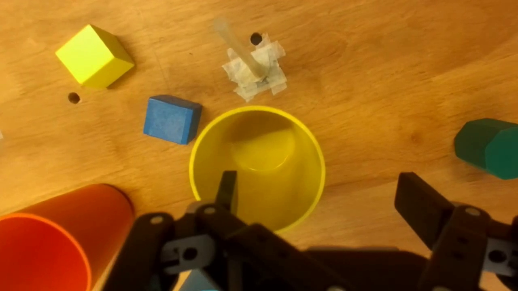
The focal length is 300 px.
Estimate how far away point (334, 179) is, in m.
0.255
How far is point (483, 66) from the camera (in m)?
0.228
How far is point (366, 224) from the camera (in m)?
0.263
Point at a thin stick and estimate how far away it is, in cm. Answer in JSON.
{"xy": [221, 27], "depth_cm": 14.2}
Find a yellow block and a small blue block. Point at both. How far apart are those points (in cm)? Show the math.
Yellow block: at (94, 57), depth ≈ 21.2 cm
Small blue block: at (173, 113), depth ≈ 21.9 cm
Gap across the image ≈ 6.7 cm
Depth gap = 21.9 - 21.2 = 0.7 cm
Straight-line distance = sqrt(gap across the image^2 + depth gap^2) = sqrt(6.7^2 + 0.7^2) = 6.7 cm
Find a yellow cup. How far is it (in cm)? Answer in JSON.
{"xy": [256, 142], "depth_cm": 25.0}
